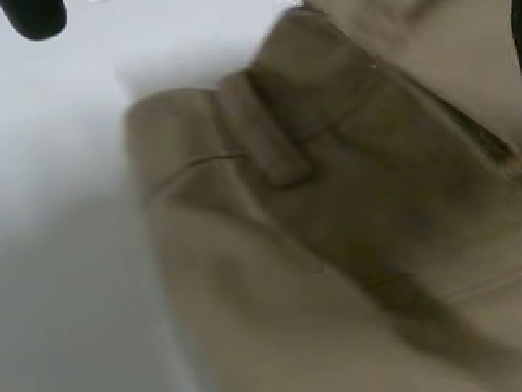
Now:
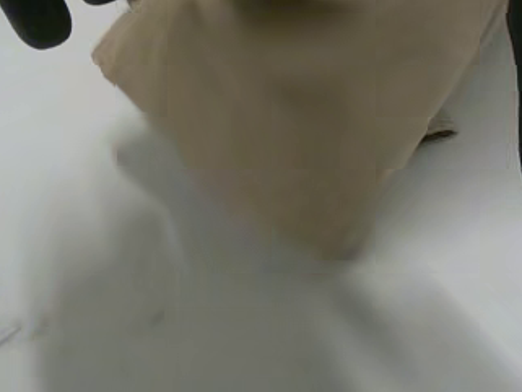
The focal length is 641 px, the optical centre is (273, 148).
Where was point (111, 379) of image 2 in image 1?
out of view
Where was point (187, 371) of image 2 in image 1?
out of view
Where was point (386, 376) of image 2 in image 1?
out of view
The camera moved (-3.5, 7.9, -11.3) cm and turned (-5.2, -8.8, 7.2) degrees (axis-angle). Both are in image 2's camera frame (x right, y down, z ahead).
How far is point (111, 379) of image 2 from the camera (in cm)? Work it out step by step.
In image 1: out of view, so can't triangulate
Depth by eye ≈ 17.6 cm
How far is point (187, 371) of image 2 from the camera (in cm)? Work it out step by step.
In image 1: out of view, so can't triangulate
Depth by eye ≈ 17.2 cm
